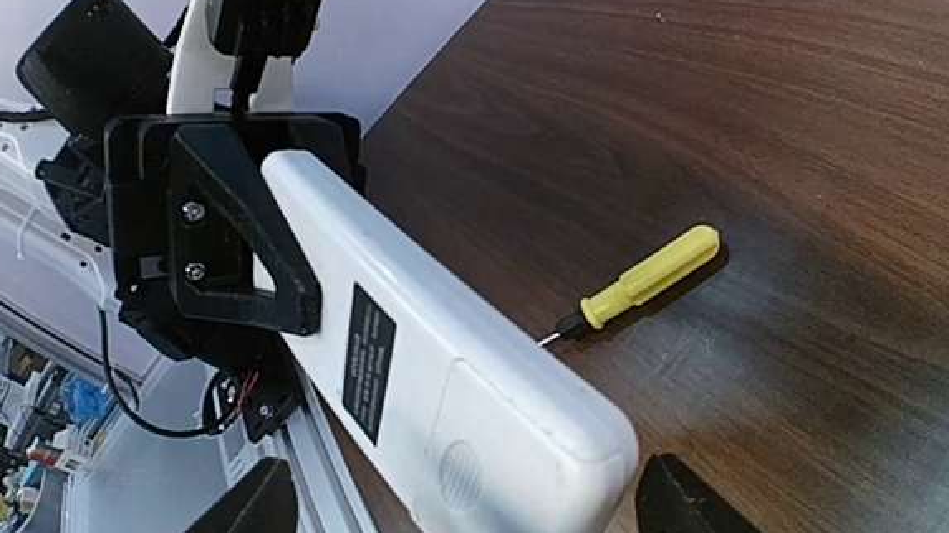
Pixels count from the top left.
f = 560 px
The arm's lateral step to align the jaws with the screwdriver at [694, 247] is 12 centimeters right.
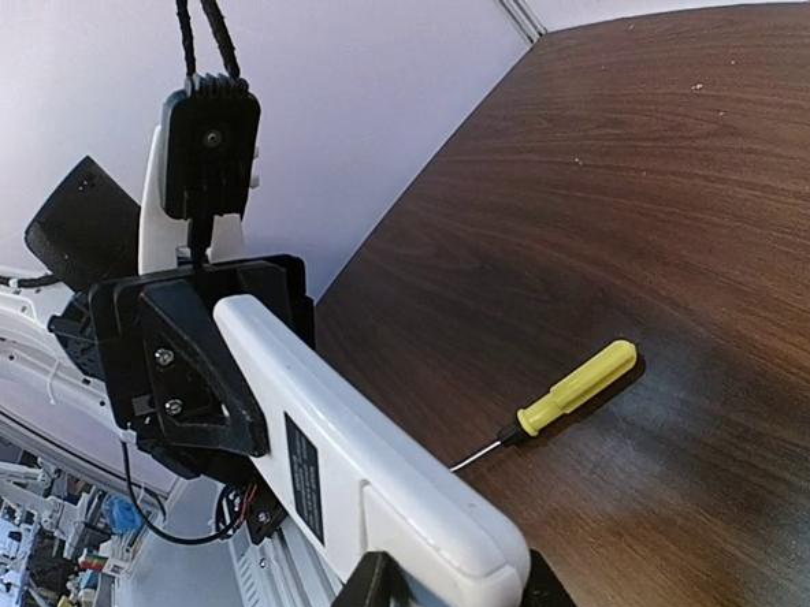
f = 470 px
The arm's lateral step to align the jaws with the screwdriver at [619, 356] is 10 centimeters right.
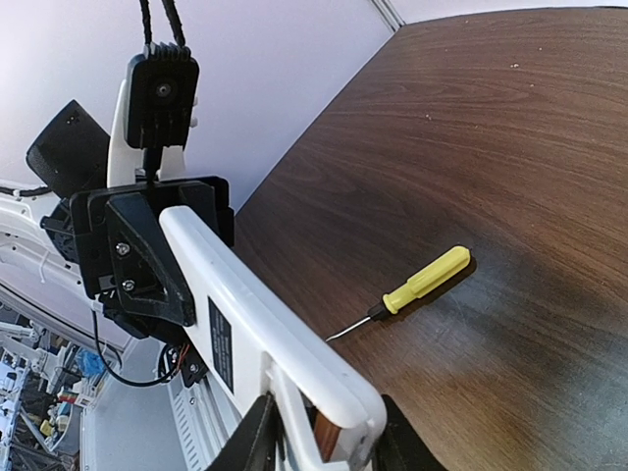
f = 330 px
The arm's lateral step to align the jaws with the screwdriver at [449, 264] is 10 centimeters right.
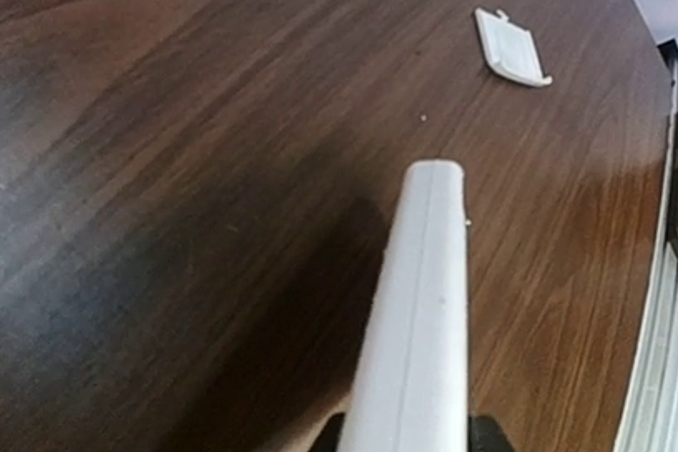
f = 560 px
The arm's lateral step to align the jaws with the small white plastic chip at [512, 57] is 5 centimeters right.
